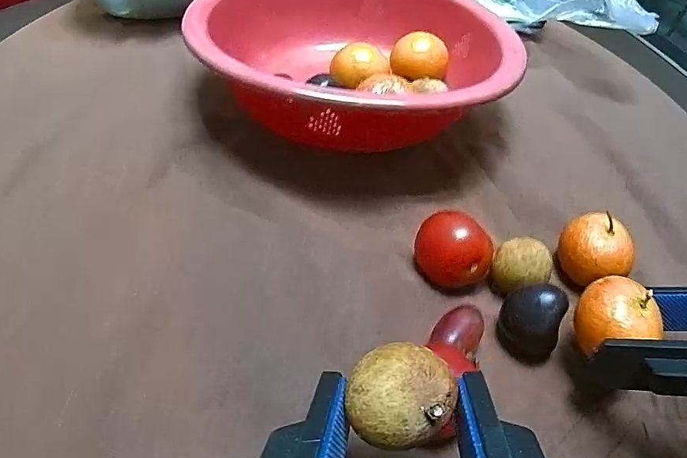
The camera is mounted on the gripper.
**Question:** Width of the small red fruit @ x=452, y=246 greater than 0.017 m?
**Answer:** Yes

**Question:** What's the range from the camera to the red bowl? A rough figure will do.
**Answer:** 0.30 m

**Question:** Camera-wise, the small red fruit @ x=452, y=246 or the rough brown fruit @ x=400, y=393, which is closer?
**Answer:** The rough brown fruit

